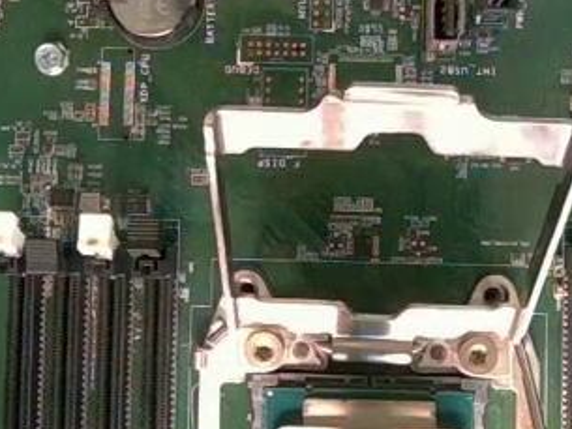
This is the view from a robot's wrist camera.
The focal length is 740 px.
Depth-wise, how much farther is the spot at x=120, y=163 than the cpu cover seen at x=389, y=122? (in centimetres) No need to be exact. 6 cm.
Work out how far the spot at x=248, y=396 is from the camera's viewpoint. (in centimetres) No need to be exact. 17 cm.
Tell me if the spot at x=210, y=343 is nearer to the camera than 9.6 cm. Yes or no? No.
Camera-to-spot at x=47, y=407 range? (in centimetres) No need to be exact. 17 cm.
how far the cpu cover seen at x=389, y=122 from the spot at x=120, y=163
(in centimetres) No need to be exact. 8 cm.
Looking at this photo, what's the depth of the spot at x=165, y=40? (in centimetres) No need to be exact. 17 cm.
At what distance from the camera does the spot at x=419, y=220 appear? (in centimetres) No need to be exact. 17 cm.
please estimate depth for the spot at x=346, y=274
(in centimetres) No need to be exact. 17 cm.
